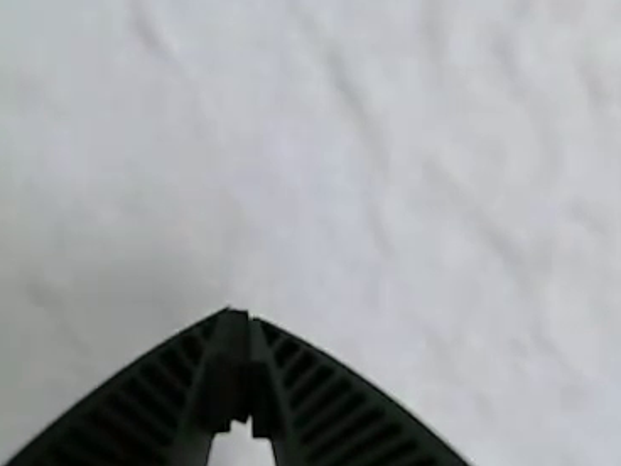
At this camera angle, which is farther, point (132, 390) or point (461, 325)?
point (461, 325)

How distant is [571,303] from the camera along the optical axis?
0.14m

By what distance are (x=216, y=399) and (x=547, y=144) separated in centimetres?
7.8

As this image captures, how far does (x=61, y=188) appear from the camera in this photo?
0.15 metres

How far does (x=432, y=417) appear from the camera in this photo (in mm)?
145

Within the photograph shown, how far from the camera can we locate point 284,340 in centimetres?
12.3

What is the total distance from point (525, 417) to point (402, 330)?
2.8 centimetres

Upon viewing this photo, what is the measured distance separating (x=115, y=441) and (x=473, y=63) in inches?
3.71

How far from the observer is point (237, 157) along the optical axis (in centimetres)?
14.7

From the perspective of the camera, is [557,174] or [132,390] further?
[557,174]

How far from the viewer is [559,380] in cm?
14.4

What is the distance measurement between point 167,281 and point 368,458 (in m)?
0.06

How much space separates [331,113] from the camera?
0.15 metres

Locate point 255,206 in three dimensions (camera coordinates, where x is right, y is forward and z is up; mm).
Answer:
(-11, 146, 5)

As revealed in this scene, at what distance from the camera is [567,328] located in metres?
0.14

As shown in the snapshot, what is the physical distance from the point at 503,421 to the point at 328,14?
84 mm

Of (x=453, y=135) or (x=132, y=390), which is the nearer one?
(x=132, y=390)

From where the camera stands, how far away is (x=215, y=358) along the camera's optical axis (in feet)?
0.38

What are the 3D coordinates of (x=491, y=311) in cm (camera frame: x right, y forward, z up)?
(3.4, 14.5, -1.5)

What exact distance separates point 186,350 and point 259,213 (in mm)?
35

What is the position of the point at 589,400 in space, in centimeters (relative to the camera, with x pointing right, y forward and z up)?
(5.2, 14.4, -3.1)
